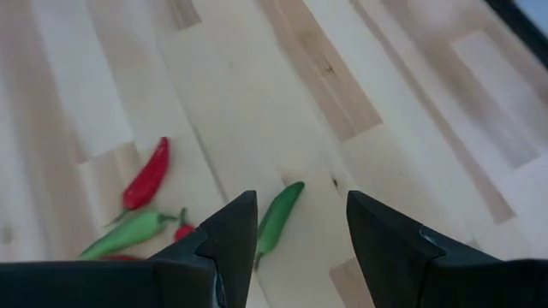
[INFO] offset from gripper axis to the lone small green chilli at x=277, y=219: left by 1.0 cm and down by 4.5 cm
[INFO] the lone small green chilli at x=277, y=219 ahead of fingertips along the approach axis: 6.0 cm
